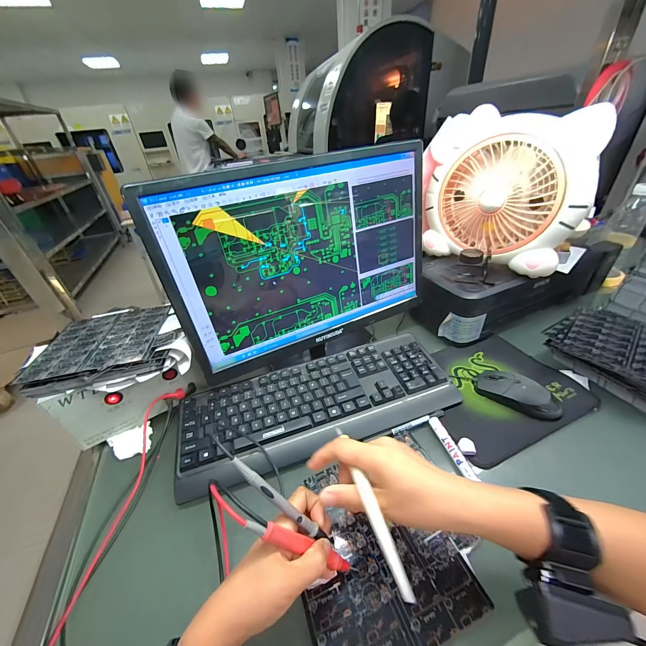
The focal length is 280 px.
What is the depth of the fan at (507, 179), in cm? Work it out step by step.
Edges: (422, 187), (598, 187)
True size ≈ 32.9 cm
Apparent size = 598 - 422 = 176 px
Depth = focal length · true size / apparent size = 280 · 32.9 / 176 = 52.3 cm
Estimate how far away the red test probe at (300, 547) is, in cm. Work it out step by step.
Edges: (244, 522), (350, 566)
True size ≈ 10.9 cm
Apparent size = √((350 - 244)² + (566 - 522)²) = 115 px
Depth = focal length · true size / apparent size = 280 · 10.9 / 115 = 26.5 cm
